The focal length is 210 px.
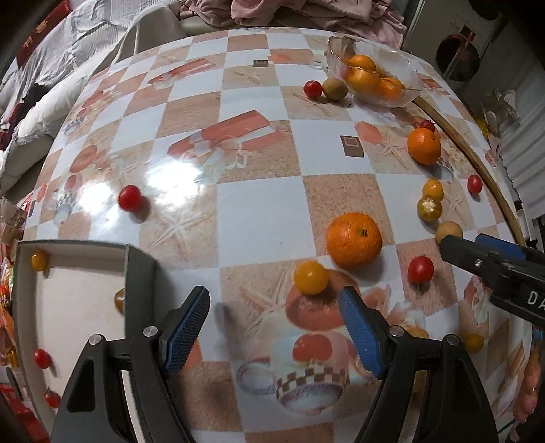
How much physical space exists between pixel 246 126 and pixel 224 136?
0.072ft

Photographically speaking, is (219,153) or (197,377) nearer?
(197,377)

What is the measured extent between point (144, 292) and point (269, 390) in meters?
0.104

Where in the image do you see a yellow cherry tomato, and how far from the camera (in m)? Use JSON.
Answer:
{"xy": [311, 277], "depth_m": 0.118}

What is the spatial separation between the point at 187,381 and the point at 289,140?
0.205 metres

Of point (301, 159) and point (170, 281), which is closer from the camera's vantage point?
point (170, 281)

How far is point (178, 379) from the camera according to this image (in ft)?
0.358

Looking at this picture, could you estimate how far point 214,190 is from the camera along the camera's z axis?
0.152 metres

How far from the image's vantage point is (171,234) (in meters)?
0.141

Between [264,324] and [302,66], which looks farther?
[302,66]

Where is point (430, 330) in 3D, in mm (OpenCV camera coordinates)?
(127, 80, 122)

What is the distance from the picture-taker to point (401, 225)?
149 mm

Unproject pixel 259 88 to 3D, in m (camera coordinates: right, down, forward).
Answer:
(-0.016, -0.159, 0.192)

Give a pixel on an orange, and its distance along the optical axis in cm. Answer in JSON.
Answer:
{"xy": [354, 239], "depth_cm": 11.4}

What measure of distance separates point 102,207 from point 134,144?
0.235ft

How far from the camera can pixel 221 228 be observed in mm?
143

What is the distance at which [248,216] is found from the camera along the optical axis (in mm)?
147

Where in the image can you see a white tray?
(68, 306)

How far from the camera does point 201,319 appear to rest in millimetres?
100

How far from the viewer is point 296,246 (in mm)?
141
